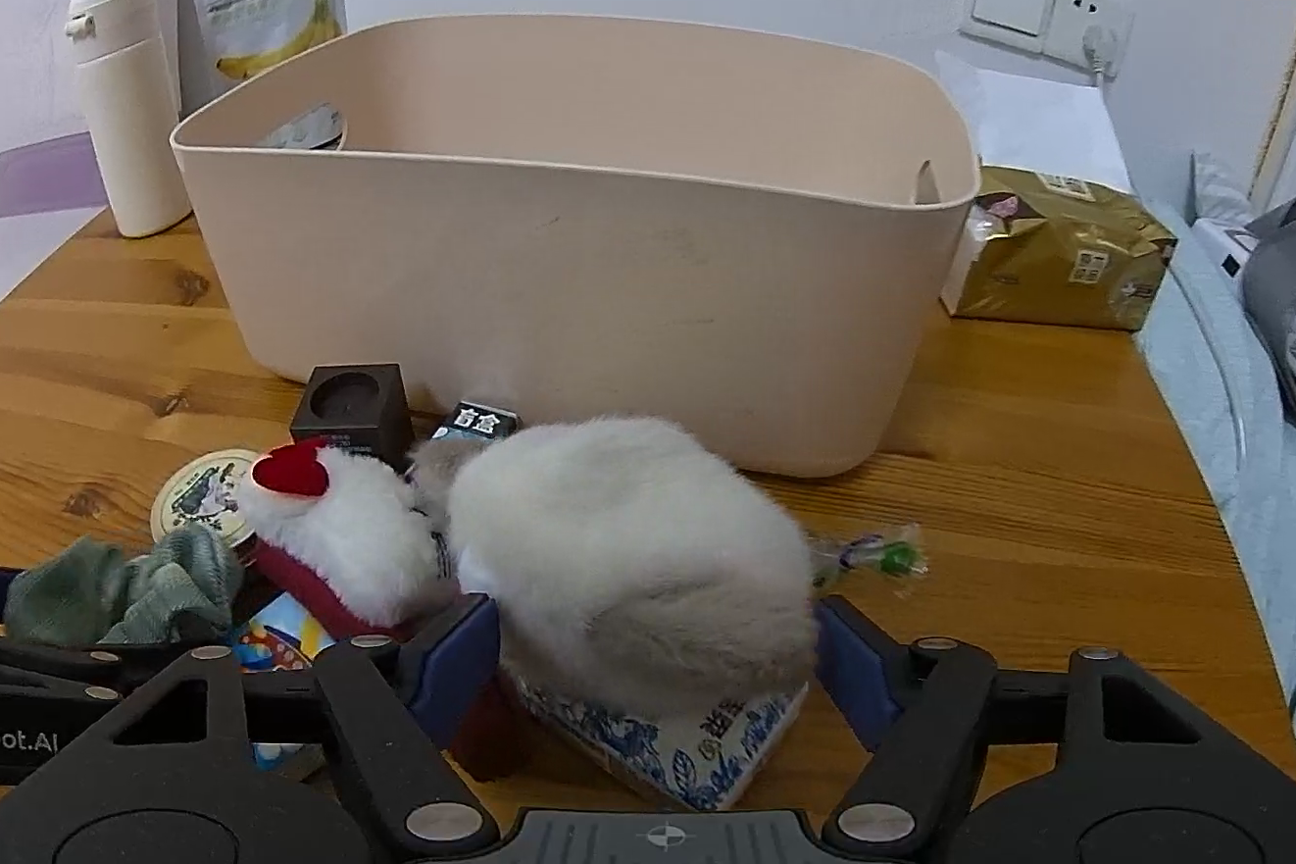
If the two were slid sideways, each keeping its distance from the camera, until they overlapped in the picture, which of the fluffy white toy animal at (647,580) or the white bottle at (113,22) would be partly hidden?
The white bottle
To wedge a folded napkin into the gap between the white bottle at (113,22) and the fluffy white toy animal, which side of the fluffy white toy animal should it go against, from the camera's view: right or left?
Left
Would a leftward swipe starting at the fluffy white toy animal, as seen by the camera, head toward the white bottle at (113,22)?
Yes
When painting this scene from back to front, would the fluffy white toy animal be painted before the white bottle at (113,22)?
No
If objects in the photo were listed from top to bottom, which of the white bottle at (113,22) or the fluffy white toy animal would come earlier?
The white bottle
